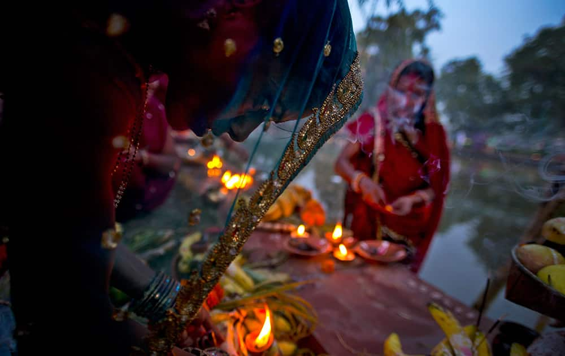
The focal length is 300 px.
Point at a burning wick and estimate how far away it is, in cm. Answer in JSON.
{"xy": [260, 336], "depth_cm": 38.9}
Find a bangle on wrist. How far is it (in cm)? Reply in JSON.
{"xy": [156, 298], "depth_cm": 38.7}
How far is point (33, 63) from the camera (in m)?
0.264
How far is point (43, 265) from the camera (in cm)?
27.5
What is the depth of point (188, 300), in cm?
33.9
